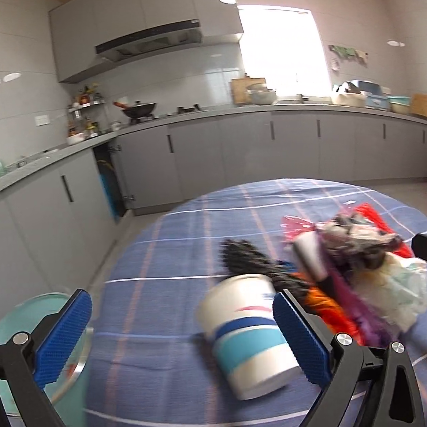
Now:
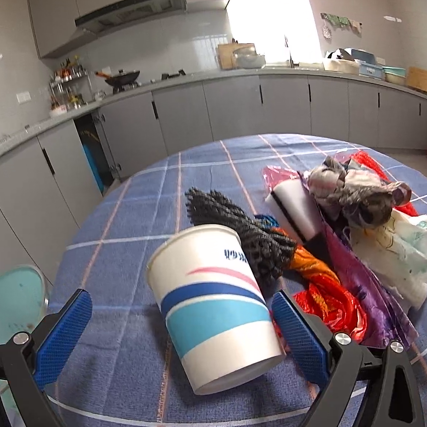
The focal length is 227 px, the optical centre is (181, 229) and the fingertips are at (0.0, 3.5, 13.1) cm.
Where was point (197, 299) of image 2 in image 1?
[240, 330]
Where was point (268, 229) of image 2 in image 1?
[289, 274]
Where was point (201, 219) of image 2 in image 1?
[234, 263]
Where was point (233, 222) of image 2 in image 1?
[261, 268]
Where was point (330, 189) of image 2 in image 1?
[338, 242]
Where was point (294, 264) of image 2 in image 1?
[308, 301]
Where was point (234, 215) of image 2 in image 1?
[261, 262]
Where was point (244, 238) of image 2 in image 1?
[271, 282]
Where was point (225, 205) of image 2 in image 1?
[254, 253]
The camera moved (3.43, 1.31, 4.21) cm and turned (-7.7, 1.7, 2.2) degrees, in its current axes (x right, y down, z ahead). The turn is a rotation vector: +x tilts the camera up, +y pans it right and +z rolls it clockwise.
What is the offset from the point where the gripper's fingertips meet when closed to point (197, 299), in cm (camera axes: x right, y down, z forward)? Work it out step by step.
Match in image 1: (240, 330)
Lens distortion: too large to triangulate
Depth ~ 10.5 cm
Right of the camera ~ 0.7 cm
Down from the camera ~ 3.4 cm
From the fingertips = (right, down, depth) - fingertips = (0.7, 3.4, 10.5) - (0.0, 3.5, 13.1) = (0.7, -0.1, -2.6) cm
Between the fingers? yes
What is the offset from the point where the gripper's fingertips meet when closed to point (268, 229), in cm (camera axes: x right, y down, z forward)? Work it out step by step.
Match in image 1: (289, 274)
Lens distortion: too large to triangulate
Depth ~ 16.5 cm
Right of the camera ~ 6.7 cm
Down from the camera ~ 0.1 cm
From the fingertips = (right, down, depth) - fingertips = (6.7, 0.1, 16.5) - (0.0, 3.5, 13.1) = (6.7, -3.4, 3.4) cm
Between the fingers? no
